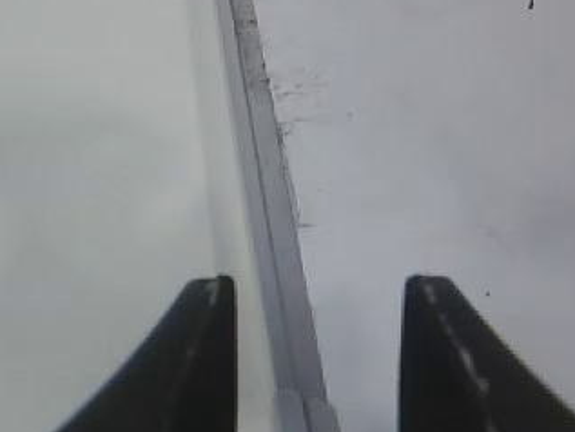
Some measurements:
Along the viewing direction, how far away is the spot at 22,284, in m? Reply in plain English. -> The spot at 22,284 lies at roughly 0.35 m from the camera.
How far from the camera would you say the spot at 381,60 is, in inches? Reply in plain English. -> The spot at 381,60 sits 16 in from the camera.
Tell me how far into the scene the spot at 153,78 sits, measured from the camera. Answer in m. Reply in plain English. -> The distance between the lens and the spot at 153,78 is 0.40 m.
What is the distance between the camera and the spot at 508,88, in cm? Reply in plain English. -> Along the camera's viewing axis, the spot at 508,88 is 39 cm out.
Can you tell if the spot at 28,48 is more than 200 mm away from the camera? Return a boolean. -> true
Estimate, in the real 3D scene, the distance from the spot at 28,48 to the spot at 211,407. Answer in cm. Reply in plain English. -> The spot at 28,48 and the spot at 211,407 are 35 cm apart.
